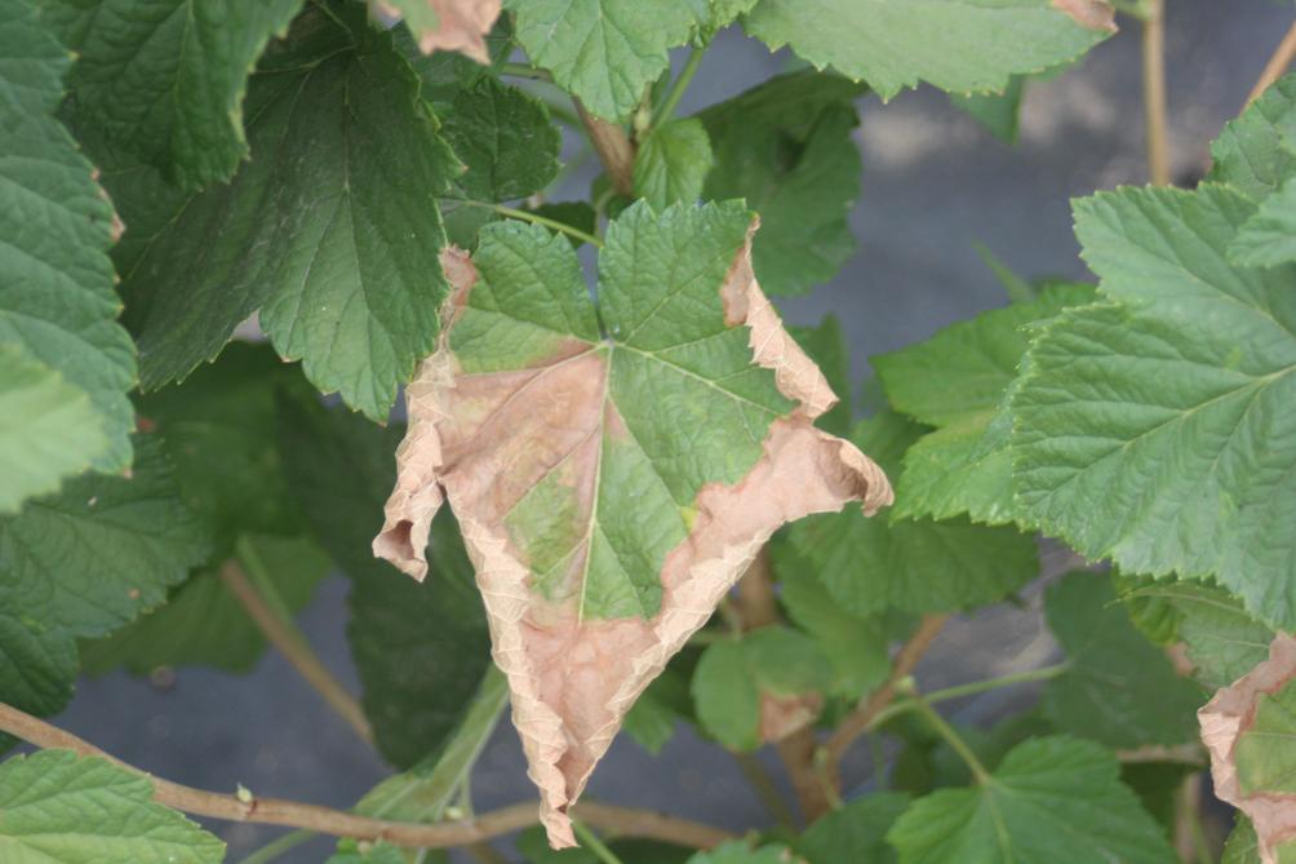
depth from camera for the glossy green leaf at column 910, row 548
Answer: Around 12.8 in
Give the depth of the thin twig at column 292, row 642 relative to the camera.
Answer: Around 15.5 in
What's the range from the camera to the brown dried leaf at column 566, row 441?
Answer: Around 10.8 in
